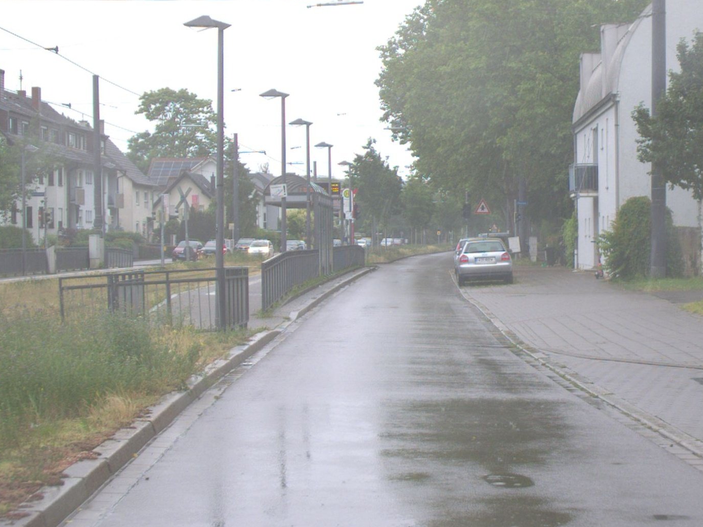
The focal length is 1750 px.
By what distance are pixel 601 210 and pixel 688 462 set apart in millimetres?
54928

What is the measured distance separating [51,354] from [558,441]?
3.70 m

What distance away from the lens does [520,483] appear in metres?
10.7

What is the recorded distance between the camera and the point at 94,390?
1338 centimetres

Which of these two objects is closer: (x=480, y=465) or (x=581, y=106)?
(x=480, y=465)

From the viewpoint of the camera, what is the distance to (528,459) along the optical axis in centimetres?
1161

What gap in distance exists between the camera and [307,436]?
13.2m

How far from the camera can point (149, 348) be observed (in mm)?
15586

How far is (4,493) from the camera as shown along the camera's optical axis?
31.1 ft

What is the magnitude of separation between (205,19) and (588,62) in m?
48.2

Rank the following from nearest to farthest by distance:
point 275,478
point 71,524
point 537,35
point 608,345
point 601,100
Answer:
point 71,524, point 275,478, point 608,345, point 601,100, point 537,35

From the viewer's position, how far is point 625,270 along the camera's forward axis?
50.4m

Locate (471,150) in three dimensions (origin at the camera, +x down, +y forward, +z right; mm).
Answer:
(-4995, 77587, 5326)

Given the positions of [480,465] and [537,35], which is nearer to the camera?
[480,465]

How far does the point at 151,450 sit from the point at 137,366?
8.83 ft

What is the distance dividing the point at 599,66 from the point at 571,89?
770cm

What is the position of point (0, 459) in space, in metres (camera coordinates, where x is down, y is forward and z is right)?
(1.16, 10.46, -2.08)

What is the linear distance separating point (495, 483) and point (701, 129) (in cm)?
3616

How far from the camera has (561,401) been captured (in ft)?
53.8

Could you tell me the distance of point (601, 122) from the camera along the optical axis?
64.8m

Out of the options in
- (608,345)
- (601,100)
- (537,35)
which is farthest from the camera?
(537,35)

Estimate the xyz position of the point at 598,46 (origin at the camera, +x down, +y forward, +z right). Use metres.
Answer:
(-8.93, 72.21, 10.22)

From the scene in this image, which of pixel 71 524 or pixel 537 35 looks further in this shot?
pixel 537 35
